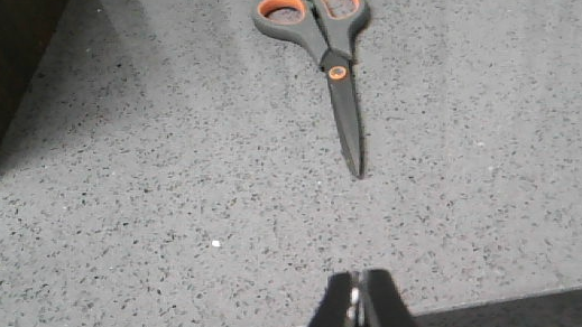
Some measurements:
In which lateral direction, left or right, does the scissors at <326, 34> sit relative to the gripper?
left
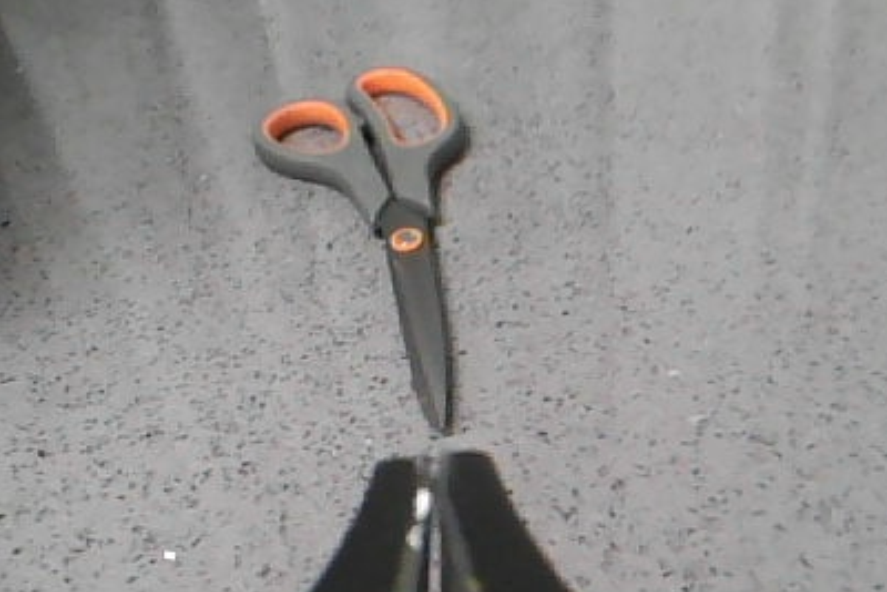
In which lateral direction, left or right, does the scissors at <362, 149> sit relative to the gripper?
left
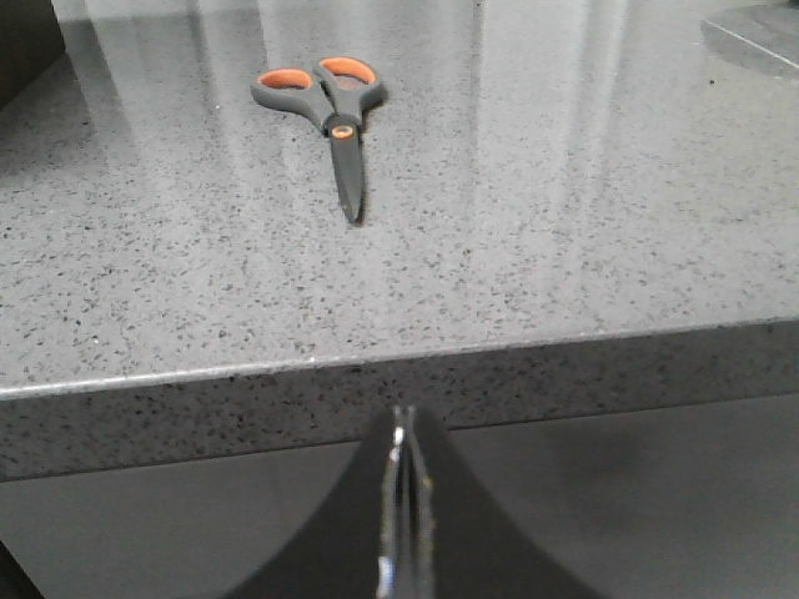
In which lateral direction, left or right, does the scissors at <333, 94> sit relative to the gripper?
left
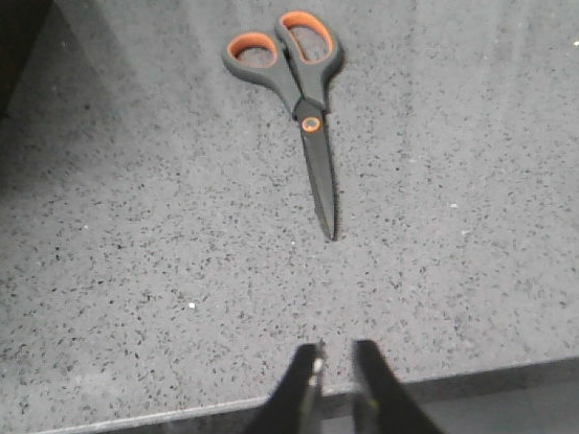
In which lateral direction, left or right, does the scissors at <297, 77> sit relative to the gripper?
left
